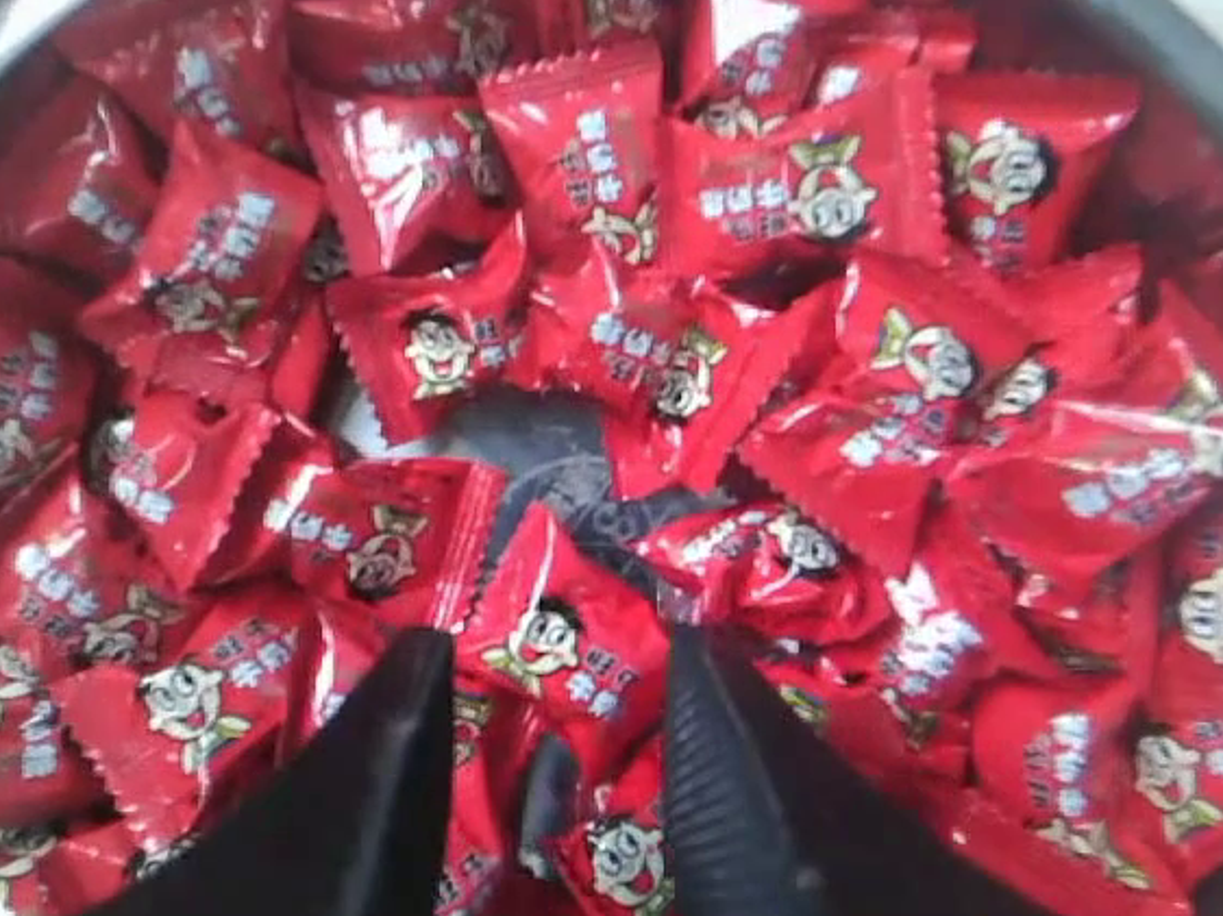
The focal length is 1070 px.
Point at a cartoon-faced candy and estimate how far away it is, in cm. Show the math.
Position in the image: (834, 199)
Edges: (825, 141), (838, 243)
Apparent size = sqrt((838 - 825)**2 + (243 - 141)**2) = 103 px
Physical size ~ 1.5 cm
Depth = focal length * physical size / apparent size = 1070 * 1.5 / 103 = 15.6 cm
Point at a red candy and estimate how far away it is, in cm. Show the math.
Position in the image: (412, 172)
Edges: (327, 185), (492, 137)
Apparent size = sqrt((492 - 327)**2 + (185 - 137)**2) = 172 px
Physical size ~ 2.7 cm
Depth = focal length * physical size / apparent size = 1070 * 2.7 / 172 = 16.8 cm
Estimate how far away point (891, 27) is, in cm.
16.2
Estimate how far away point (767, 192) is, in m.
0.157
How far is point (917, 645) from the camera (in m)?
0.152
